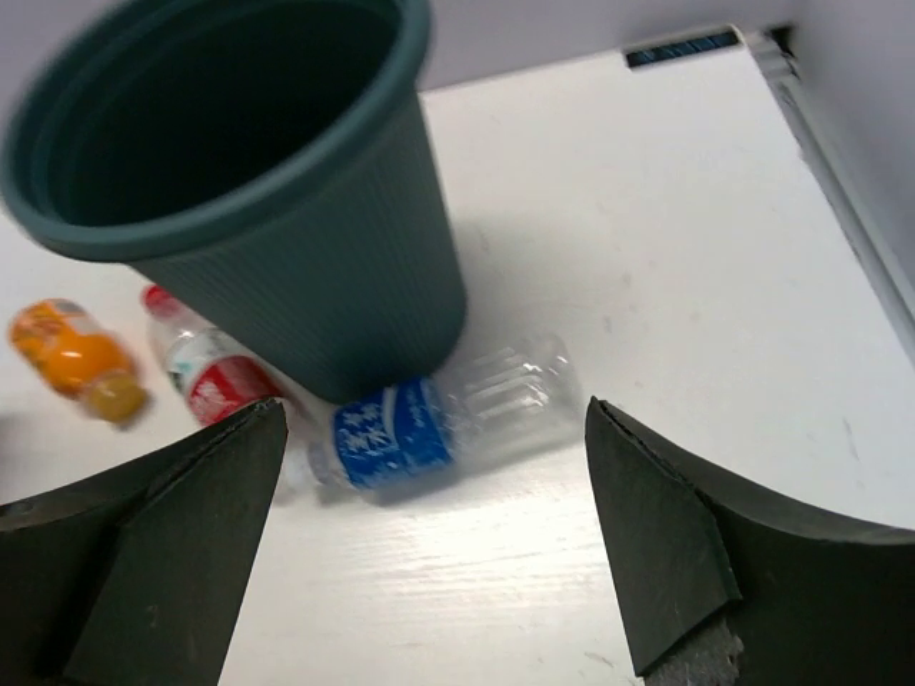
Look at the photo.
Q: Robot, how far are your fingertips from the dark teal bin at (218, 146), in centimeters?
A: 33.8 cm.
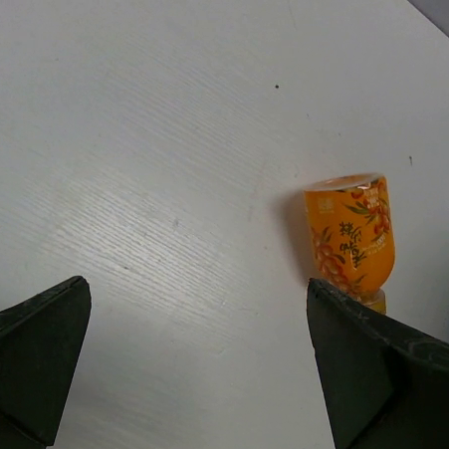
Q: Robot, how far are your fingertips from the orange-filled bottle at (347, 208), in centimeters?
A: 17.2 cm.
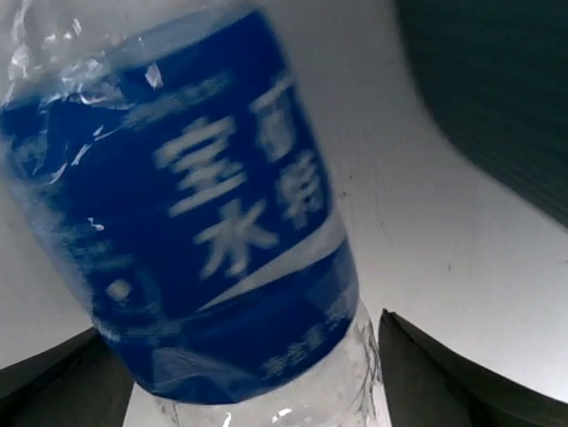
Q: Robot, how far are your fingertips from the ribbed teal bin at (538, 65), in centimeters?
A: 9.9 cm.
